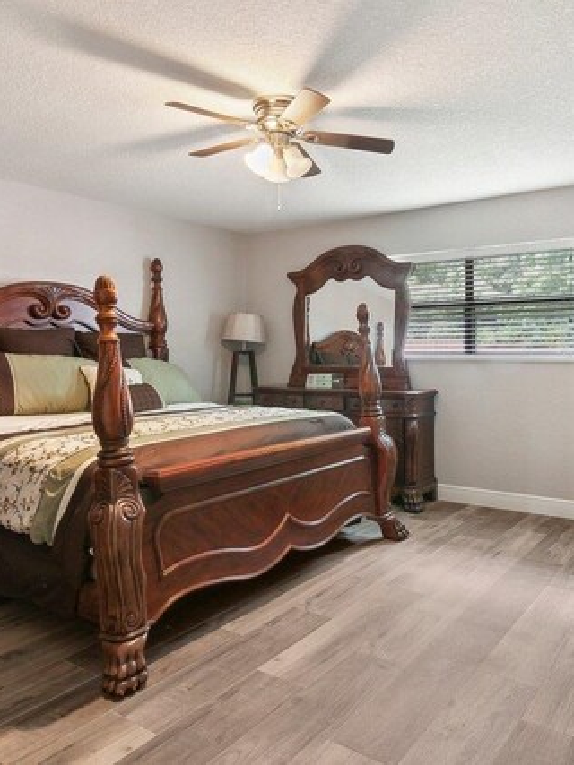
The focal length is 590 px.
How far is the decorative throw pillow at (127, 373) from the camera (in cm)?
349.2
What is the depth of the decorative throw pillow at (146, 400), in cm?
361.7
